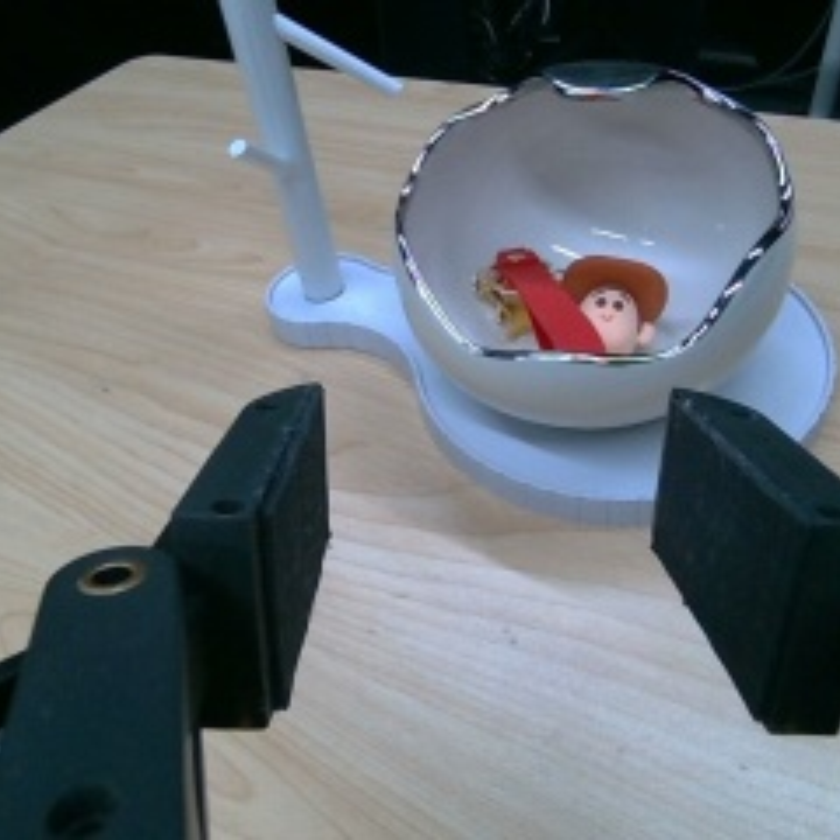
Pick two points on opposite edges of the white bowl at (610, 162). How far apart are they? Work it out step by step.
Real size ≈ 12.2 cm
Opposite edges: (595, 68), (595, 425)
Apparent size = 425 - 68 = 357 px
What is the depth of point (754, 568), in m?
0.081
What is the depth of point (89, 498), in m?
0.317
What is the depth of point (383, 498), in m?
0.295
